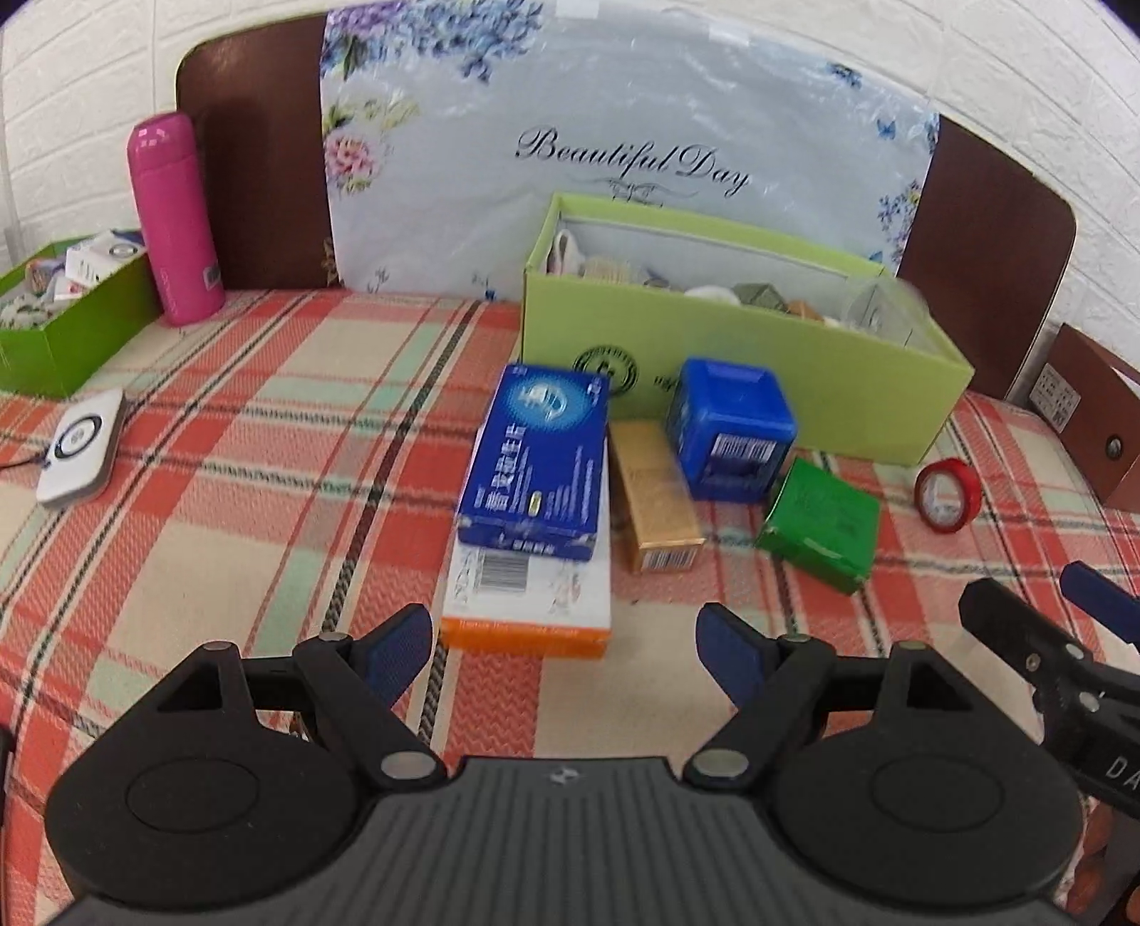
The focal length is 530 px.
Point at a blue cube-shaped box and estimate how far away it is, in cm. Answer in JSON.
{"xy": [730, 426], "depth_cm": 24.0}
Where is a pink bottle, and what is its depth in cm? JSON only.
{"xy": [187, 242], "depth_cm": 33.5}
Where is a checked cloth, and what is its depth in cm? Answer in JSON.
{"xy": [298, 435], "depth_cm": 28.1}
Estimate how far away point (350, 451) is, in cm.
27.7
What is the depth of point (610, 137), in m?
0.327
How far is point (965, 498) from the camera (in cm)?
25.5
